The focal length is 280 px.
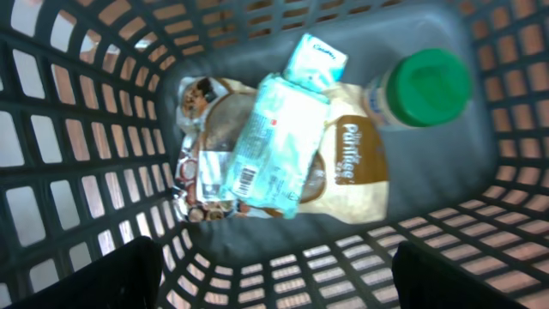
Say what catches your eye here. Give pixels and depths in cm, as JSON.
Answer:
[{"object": "basket", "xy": [77, 129], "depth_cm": 16.9}]

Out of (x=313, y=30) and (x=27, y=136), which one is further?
(x=313, y=30)

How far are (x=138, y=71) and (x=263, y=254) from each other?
223mm

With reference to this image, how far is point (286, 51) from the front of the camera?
308mm

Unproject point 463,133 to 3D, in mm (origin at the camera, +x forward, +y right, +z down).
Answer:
(326, 221, -26)

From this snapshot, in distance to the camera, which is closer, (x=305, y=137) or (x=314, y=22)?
(x=305, y=137)

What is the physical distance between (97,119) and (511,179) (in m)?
0.398

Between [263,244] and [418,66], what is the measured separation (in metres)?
0.233

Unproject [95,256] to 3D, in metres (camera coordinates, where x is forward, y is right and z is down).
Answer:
(0.157, -0.102, 0.057)

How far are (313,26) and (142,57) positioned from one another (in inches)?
6.87

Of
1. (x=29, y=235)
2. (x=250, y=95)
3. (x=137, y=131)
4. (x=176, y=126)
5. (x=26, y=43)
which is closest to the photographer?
(x=29, y=235)

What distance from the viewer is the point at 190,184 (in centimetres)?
27.2

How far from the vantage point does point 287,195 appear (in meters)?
0.256

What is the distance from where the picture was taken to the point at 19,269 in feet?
0.377

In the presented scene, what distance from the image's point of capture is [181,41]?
0.256 metres

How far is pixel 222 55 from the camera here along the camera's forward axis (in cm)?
29.9

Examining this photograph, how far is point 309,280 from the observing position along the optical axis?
0.247 m

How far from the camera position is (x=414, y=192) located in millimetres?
323
